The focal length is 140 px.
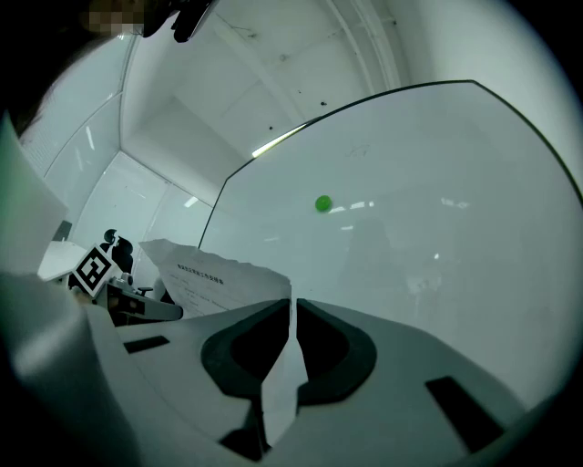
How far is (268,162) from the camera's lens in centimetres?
48.5

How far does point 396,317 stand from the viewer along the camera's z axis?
115 millimetres

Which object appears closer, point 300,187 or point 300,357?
point 300,357

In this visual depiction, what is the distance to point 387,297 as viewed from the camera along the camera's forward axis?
129mm

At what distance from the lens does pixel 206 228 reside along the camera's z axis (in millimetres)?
661

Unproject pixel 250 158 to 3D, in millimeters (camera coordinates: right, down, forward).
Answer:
(-1065, -1832, 3085)

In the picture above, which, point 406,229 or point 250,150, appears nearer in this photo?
point 406,229

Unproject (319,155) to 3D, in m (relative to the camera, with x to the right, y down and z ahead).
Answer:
(0.065, -0.192, 0.315)

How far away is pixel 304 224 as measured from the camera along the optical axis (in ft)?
0.828

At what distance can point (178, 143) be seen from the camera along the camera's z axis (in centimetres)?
199.7

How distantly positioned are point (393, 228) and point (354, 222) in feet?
0.180

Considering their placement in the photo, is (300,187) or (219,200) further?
(219,200)

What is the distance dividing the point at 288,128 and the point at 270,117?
1.298 ft

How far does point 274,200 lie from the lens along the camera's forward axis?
0.350 metres

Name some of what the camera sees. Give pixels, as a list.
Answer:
- sheet [214,283]

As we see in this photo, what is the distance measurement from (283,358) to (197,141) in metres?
3.569

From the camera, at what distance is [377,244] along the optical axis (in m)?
0.162

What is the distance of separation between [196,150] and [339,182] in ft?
10.971
